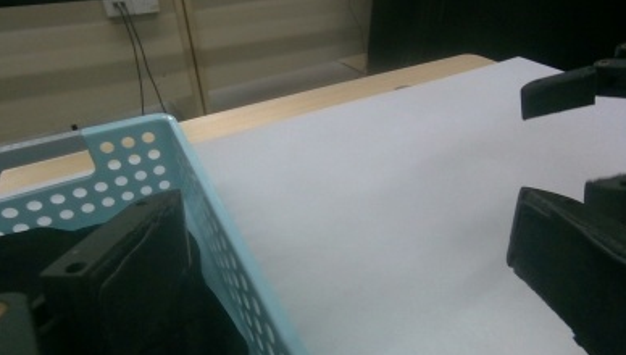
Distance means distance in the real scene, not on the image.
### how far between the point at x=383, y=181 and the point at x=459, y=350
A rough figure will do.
about 17 cm

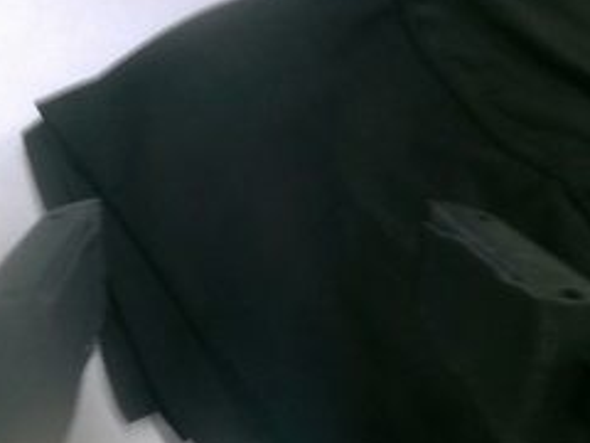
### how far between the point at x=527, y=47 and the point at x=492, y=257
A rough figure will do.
about 13 cm

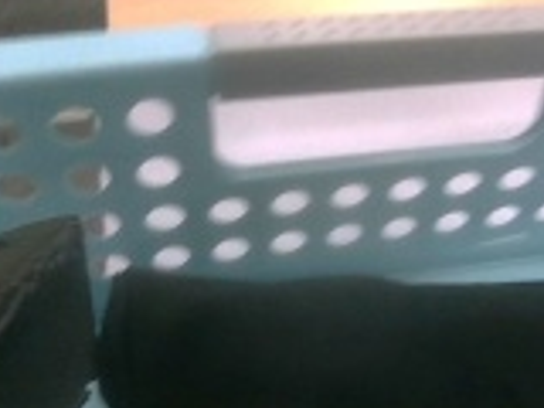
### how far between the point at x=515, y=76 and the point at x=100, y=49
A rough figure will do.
about 9 cm

